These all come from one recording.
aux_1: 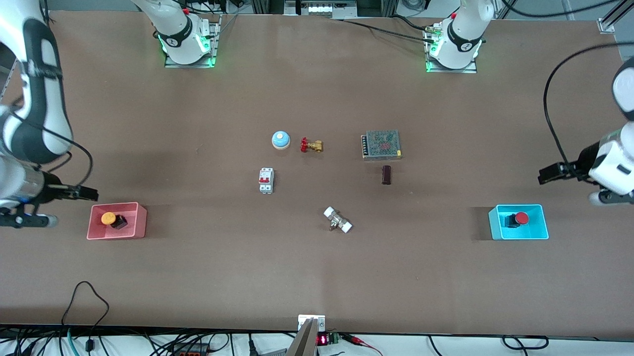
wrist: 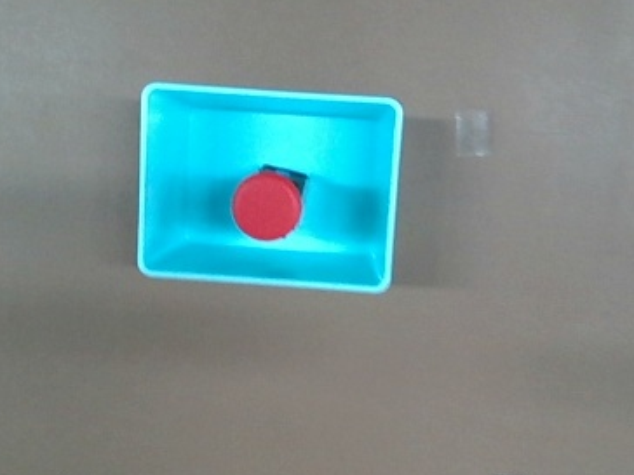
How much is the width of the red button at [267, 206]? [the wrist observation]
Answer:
About 0.038 metres
